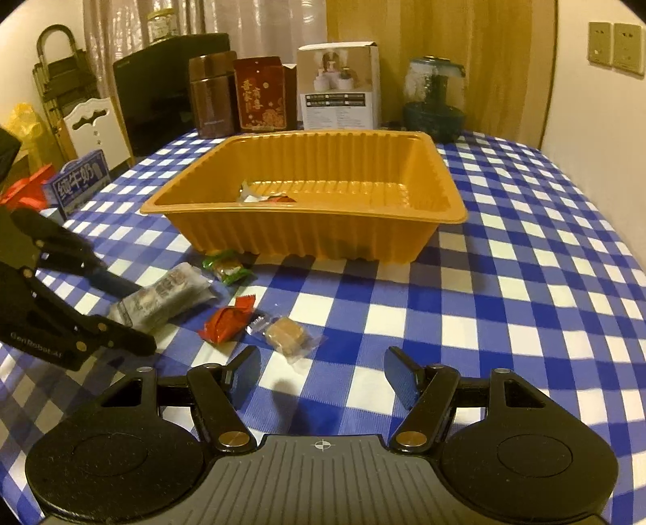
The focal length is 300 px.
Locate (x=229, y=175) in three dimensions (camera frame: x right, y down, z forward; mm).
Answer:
(-121, -135, 365)

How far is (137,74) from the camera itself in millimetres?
652

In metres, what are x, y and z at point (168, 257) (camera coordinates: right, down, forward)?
(-0.157, -0.021, 0.282)

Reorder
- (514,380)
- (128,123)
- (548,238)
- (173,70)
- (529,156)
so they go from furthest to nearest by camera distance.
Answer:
(128,123) → (173,70) → (529,156) → (548,238) → (514,380)

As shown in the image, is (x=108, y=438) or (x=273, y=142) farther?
(x=273, y=142)

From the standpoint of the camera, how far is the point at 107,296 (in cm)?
24.2

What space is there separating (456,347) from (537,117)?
0.647 metres

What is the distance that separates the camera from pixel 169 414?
0.146 meters

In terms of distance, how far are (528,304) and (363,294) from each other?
0.144 metres

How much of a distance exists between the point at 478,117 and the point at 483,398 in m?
0.677

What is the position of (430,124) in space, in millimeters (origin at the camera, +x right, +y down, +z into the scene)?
(199, -283, 478)

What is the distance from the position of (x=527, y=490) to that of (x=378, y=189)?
359mm

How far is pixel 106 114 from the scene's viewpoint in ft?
3.433

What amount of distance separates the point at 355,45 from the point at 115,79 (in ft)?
2.754

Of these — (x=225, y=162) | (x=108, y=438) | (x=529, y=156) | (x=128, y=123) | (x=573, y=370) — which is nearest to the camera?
(x=108, y=438)

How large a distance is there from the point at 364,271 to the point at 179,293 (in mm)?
151

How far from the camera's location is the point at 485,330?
19.7 cm

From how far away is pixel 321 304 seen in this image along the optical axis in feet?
0.742

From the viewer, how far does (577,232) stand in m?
0.287

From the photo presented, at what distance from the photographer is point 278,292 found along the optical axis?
239mm

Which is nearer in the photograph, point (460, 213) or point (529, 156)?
point (460, 213)

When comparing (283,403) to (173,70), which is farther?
(173,70)

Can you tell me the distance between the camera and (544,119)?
1.573ft
